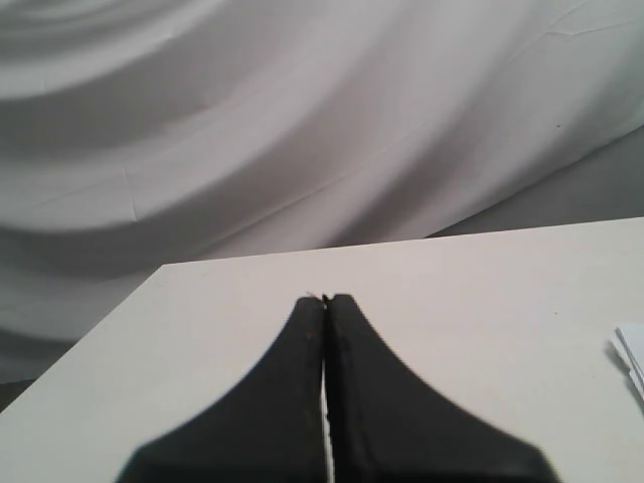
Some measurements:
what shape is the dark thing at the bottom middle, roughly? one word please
triangular
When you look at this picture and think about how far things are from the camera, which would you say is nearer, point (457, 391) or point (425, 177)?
point (457, 391)
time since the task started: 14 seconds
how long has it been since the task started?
it's been 14 seconds since the task started.
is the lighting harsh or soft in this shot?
the lighting is soft and even, with no harsh shadows on the table.
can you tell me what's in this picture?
a mostly empty white tabletop with draped grey-white fabric behind it, a dark gripper at the bottom and part of a pale object at the right edge.
